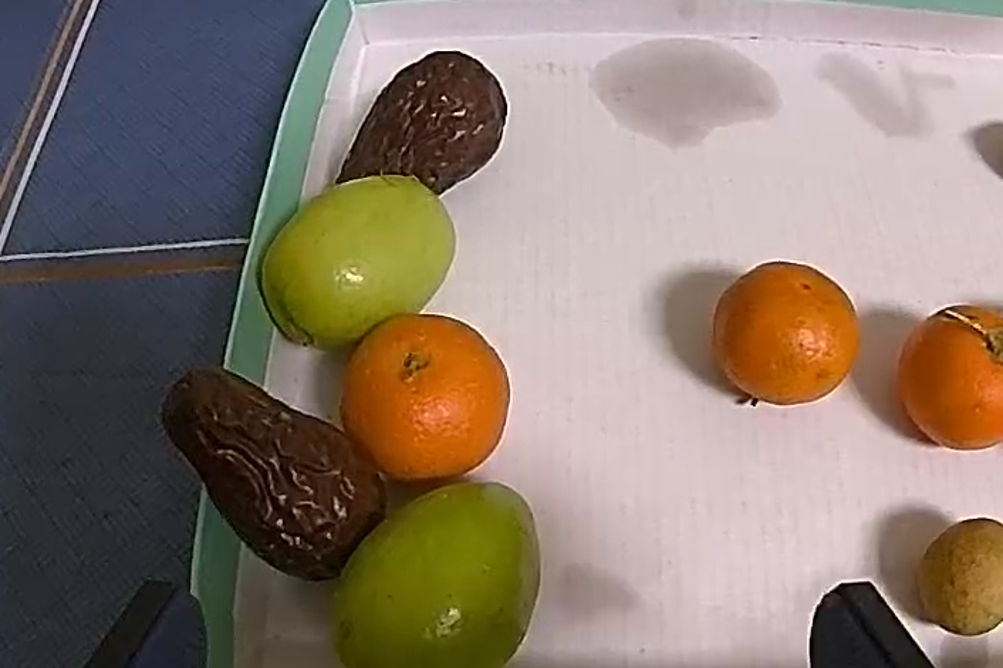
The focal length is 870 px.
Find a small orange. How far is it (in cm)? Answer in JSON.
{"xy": [422, 391], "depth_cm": 18.7}
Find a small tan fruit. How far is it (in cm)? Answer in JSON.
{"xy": [975, 564], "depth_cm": 16.7}
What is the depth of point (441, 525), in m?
0.172
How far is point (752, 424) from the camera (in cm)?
21.0
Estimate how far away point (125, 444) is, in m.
0.223
